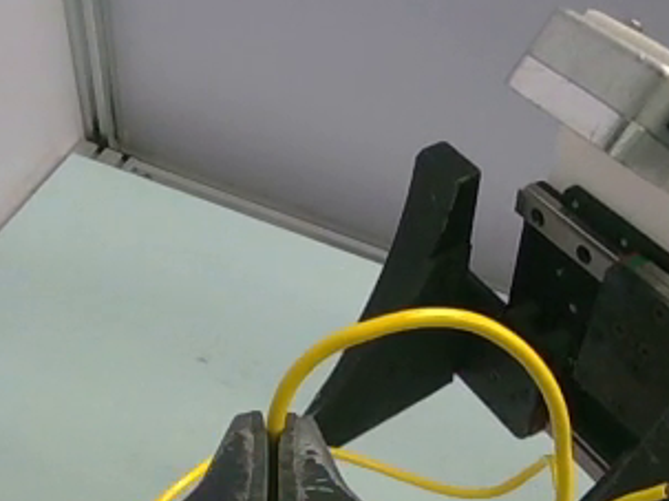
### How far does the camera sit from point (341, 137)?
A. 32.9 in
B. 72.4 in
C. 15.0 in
A. 32.9 in

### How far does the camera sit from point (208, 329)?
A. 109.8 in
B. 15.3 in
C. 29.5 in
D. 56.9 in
C. 29.5 in

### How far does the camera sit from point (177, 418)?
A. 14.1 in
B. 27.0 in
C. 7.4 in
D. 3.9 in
B. 27.0 in

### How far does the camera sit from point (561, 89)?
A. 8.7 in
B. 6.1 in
A. 8.7 in

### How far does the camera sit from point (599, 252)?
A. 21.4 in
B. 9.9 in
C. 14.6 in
B. 9.9 in

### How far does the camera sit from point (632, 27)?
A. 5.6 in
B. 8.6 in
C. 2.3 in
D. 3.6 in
B. 8.6 in

